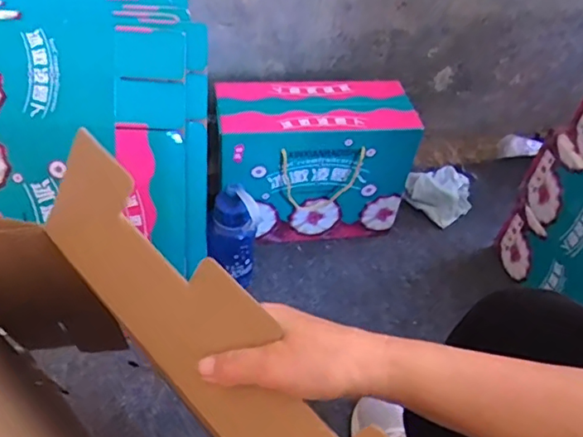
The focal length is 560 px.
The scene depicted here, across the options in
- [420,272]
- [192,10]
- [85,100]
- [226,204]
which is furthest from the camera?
[420,272]

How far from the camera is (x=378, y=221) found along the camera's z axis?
1090 mm

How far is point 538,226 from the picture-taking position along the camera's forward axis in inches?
38.69

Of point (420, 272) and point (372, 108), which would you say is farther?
point (420, 272)

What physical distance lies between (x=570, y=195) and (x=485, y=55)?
43.7 centimetres

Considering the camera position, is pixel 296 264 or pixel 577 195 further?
pixel 296 264

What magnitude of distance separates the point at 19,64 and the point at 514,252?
896 millimetres

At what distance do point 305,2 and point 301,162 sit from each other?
29.1cm

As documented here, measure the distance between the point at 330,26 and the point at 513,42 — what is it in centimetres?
43.9

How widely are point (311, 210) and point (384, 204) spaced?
14.2 cm

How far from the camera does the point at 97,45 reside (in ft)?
2.503

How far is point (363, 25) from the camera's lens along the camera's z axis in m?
1.051

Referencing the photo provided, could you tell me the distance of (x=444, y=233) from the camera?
115.9cm

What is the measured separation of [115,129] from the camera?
2.566 feet

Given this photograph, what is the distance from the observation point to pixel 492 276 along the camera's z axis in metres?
1.105

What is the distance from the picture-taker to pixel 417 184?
1192 mm

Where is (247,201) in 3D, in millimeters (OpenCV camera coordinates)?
(-65, -25, 823)

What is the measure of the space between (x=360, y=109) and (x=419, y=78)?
0.971ft

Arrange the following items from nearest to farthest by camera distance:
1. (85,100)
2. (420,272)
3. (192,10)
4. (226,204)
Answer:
(85,100) < (226,204) < (192,10) < (420,272)

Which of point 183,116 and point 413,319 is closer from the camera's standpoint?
point 183,116

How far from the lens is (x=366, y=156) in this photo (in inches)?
37.45

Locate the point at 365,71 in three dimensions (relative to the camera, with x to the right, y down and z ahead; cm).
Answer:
(14.9, -29.5, 111.8)

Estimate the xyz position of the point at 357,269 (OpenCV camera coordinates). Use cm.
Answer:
(12.5, 9.7, 105.7)
